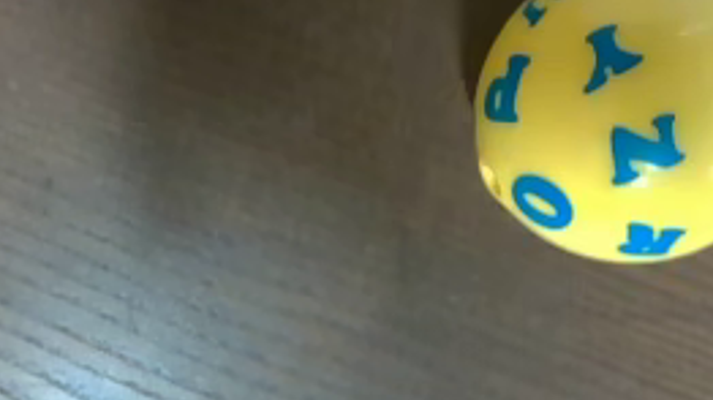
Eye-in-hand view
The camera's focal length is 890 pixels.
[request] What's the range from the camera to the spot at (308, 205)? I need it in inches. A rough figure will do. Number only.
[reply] 9
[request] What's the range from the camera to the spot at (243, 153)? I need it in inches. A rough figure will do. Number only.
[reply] 9
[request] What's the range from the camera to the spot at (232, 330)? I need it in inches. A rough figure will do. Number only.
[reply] 9
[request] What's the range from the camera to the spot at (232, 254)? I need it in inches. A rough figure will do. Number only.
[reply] 9
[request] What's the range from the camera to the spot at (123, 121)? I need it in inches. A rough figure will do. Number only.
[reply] 9
